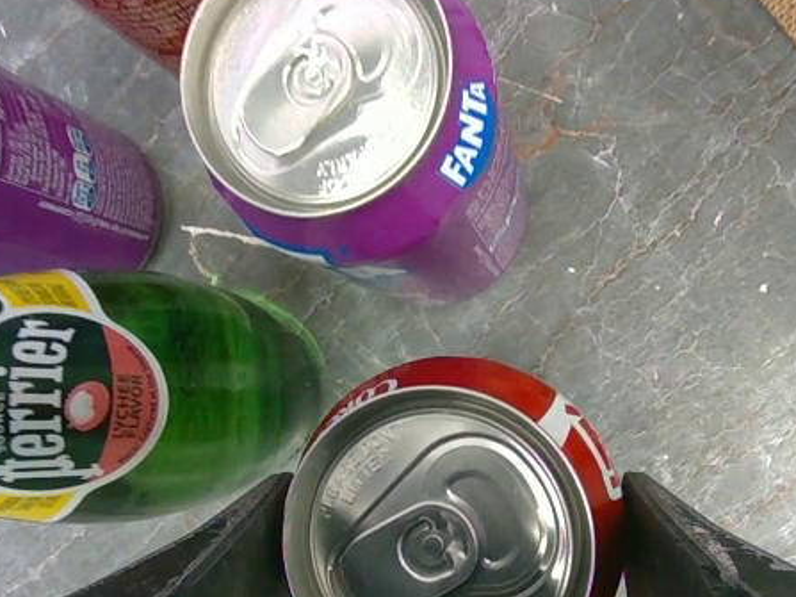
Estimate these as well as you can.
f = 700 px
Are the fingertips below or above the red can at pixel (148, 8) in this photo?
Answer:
Below
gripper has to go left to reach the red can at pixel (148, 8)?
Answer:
Yes
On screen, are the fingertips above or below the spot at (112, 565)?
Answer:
Above
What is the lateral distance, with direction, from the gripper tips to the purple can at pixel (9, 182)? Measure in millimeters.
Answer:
left 120
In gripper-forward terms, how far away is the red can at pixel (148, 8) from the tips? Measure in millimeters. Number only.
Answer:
106
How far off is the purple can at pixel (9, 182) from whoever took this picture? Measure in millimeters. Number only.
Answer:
183
